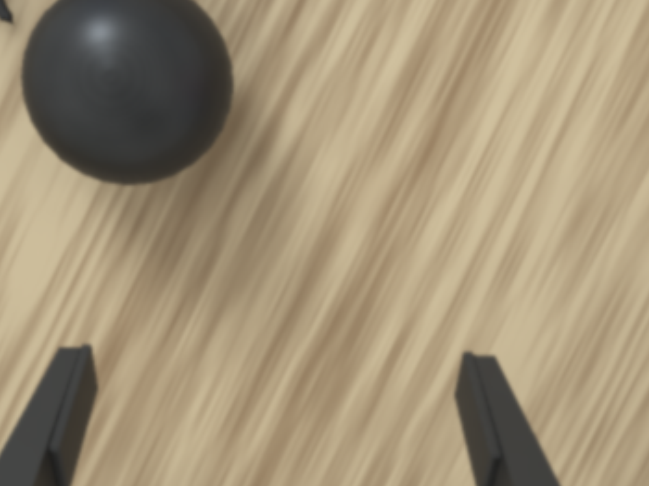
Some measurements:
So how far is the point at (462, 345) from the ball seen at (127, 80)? 6.5 in
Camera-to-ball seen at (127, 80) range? 8.1 in
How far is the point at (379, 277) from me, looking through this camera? 11.4 in
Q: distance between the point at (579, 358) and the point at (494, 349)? 1.3 in
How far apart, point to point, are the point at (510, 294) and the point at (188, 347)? 4.9 in
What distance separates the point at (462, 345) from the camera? 11.7 in
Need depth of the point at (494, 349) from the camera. 11.7 in
